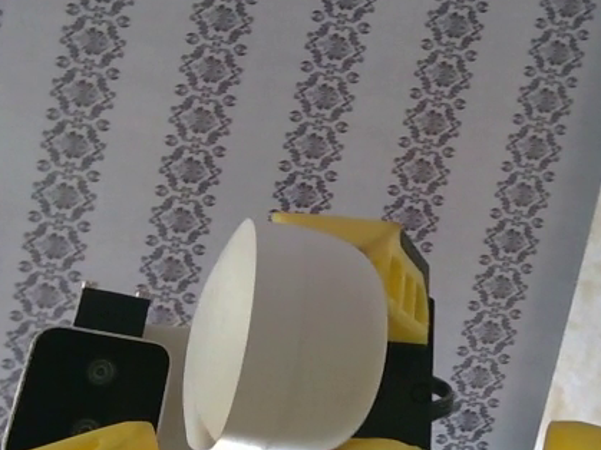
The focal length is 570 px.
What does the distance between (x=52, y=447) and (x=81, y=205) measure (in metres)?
0.631

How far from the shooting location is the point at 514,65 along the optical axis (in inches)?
26.70

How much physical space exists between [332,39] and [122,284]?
0.381 m

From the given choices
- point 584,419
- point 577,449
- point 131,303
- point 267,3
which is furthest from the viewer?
point 267,3

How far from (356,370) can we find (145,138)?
623 mm

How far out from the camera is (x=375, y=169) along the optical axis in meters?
0.684

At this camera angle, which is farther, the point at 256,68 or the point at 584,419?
the point at 256,68

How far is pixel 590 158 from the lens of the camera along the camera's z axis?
0.686 m

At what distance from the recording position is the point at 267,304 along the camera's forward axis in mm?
89

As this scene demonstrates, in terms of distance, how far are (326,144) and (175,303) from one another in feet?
0.859

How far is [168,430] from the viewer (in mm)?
180

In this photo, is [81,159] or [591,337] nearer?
[591,337]

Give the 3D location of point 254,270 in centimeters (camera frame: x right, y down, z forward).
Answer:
(-0.7, 0.7, 9.1)

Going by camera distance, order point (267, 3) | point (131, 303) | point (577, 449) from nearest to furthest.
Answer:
point (577, 449) < point (131, 303) < point (267, 3)

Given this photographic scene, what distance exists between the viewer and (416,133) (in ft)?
2.237

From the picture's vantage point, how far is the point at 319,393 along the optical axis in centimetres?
8.9

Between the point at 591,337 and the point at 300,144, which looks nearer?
the point at 591,337

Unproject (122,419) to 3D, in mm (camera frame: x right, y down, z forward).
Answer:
(-53, 59, 173)

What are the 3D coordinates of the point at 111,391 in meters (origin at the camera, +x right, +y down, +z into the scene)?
(-0.057, 0.051, 0.174)

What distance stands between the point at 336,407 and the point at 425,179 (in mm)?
619

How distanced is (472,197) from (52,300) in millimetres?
517

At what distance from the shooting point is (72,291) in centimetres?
67.9

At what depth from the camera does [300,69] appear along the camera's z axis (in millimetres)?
674
